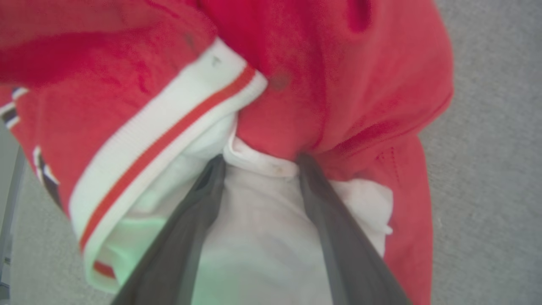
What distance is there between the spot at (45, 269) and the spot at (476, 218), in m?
Approximately 0.260 meters

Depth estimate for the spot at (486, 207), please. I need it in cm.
Approximately 8.9 centimeters

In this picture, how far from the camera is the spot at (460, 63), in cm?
Approximately 8.1 centimeters

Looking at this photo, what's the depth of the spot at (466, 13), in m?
Approximately 0.078 meters

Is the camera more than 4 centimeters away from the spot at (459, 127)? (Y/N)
Y

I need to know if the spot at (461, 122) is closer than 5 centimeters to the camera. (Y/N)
N

